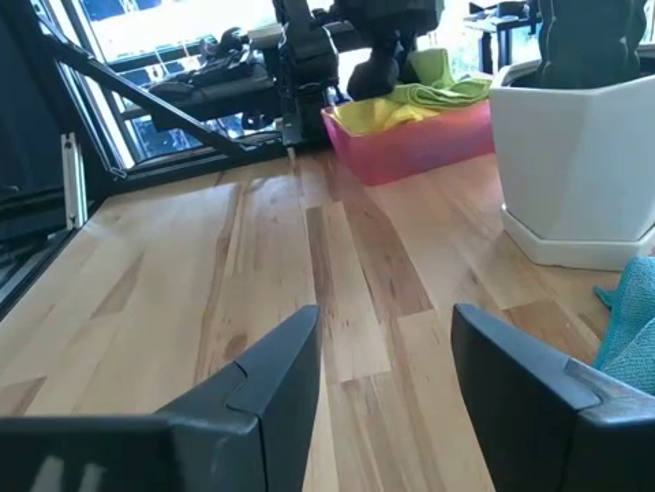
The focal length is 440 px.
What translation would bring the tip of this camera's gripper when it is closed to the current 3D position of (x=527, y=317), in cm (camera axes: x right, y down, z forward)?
(12.3, 3.0, 19.1)

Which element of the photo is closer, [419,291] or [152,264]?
[419,291]

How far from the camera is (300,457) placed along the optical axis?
83mm

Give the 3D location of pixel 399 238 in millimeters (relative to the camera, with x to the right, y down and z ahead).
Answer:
(70, -7, 426)

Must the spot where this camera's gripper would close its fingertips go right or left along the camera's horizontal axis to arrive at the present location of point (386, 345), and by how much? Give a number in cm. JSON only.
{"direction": "right", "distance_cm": 2.6}

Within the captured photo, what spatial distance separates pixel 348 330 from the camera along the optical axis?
32.8cm

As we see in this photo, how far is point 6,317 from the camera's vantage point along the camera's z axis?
44.9cm

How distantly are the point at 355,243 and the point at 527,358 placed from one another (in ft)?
1.183

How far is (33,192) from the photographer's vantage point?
2.354 feet

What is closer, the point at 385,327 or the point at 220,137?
the point at 385,327

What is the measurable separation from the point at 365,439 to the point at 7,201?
2.361 feet

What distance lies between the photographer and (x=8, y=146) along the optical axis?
2.462m

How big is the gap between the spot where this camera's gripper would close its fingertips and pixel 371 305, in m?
0.242

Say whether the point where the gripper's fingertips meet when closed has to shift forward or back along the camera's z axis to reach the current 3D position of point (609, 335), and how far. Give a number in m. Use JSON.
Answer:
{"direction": "forward", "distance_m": 0.157}

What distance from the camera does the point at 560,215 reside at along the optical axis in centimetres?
31.0

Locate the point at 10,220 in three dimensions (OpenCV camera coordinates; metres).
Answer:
(-0.499, -0.040, 0.718)

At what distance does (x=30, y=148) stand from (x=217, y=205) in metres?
2.432

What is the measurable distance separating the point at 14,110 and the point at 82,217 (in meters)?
2.288

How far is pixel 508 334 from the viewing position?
8.4 cm

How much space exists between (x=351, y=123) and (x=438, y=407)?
0.393 metres

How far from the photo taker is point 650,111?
0.844ft

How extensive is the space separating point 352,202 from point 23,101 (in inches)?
100.98

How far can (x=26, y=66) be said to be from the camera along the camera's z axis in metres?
0.619

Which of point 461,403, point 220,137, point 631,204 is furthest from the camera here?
point 220,137

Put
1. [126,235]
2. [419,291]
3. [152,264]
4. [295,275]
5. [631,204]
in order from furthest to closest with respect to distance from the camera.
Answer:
[126,235], [152,264], [295,275], [419,291], [631,204]

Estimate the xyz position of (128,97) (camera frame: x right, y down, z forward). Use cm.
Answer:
(-29.0, -21.7, 66.1)

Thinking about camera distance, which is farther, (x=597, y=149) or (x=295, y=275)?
(x=295, y=275)
